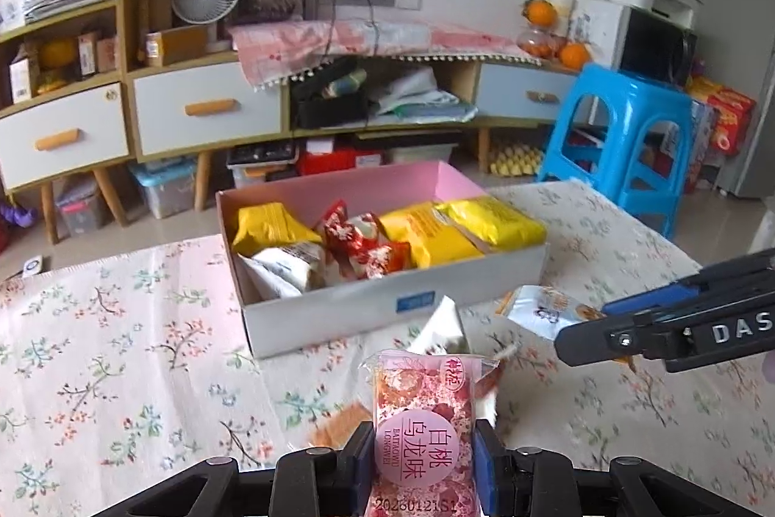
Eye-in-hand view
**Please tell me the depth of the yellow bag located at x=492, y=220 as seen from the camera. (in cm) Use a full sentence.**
The distance from the camera to the yellow bag located at x=492, y=220 is 35.3 centimetres.

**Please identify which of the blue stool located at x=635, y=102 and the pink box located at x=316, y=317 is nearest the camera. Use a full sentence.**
Looking at the blue stool located at x=635, y=102 and the pink box located at x=316, y=317, what sits nearer the lens is the pink box.

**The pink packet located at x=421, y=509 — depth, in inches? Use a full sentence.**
From the lens, the pink packet located at x=421, y=509 is about 5.0 inches away.

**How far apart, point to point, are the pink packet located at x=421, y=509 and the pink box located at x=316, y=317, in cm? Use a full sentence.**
A straight line from the pink packet located at x=421, y=509 to the pink box located at x=316, y=317 would be 20.2 centimetres long.

